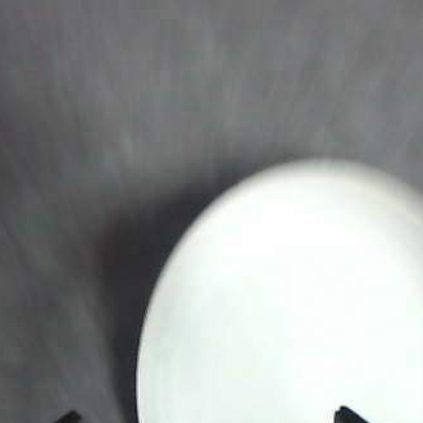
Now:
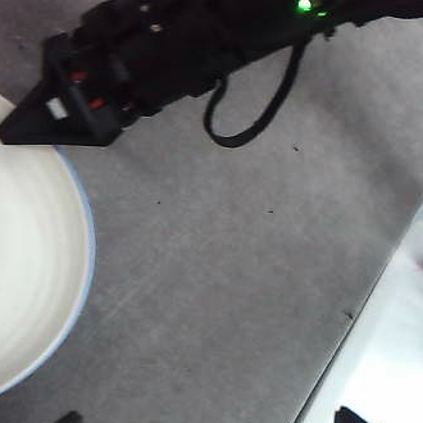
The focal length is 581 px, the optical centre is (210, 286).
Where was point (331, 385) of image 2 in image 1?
out of view
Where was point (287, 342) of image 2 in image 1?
out of view
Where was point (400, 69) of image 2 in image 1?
out of view
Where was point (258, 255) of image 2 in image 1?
out of view
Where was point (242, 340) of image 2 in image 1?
out of view
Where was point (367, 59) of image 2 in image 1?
out of view
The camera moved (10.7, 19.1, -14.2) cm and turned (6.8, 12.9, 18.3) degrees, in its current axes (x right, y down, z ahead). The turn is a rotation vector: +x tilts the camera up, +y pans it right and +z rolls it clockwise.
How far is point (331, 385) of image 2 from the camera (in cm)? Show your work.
In image 1: out of view, so can't triangulate
Depth ≈ 43.2 cm
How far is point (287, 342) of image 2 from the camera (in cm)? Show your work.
In image 1: out of view, so can't triangulate
Depth ≈ 43.3 cm
